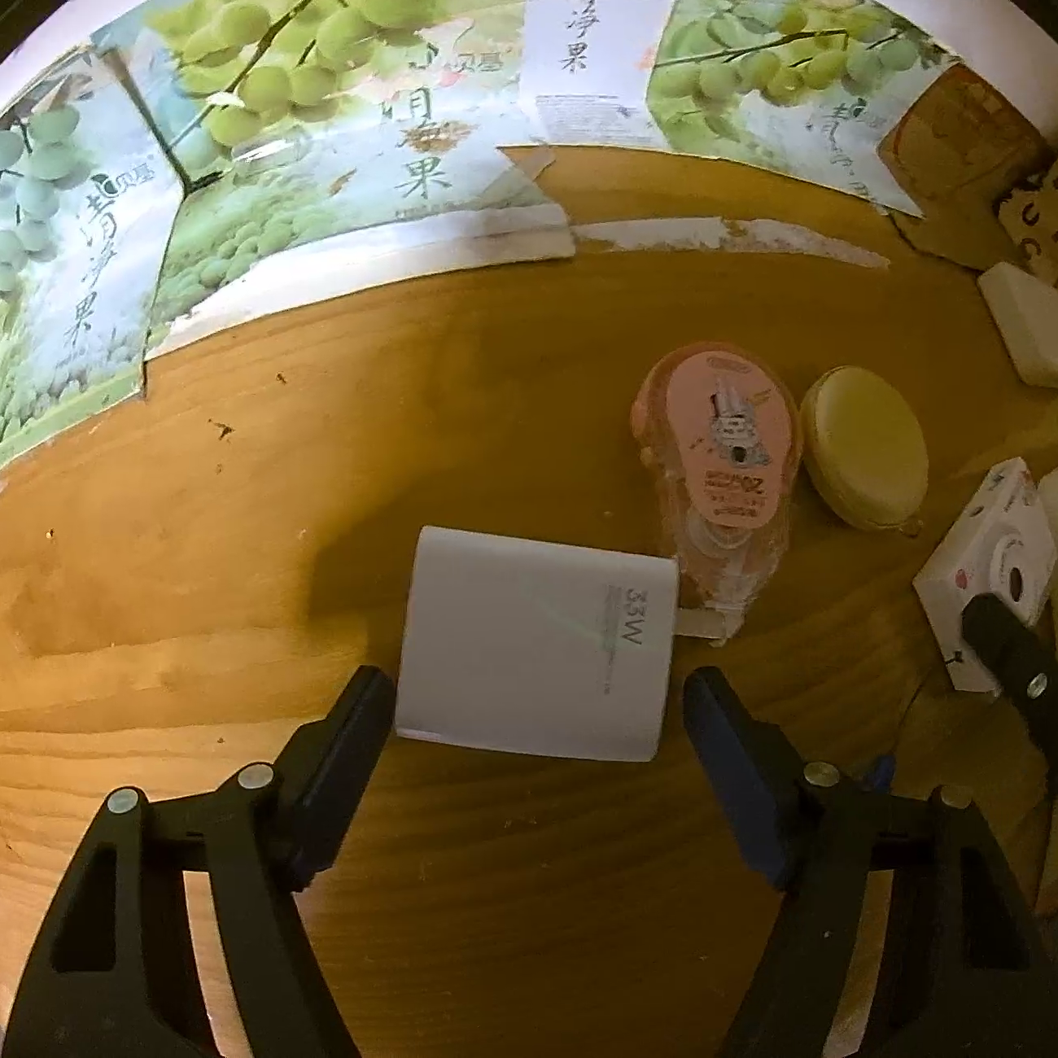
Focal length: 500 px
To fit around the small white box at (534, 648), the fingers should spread 54 mm.
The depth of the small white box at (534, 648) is 97 mm.
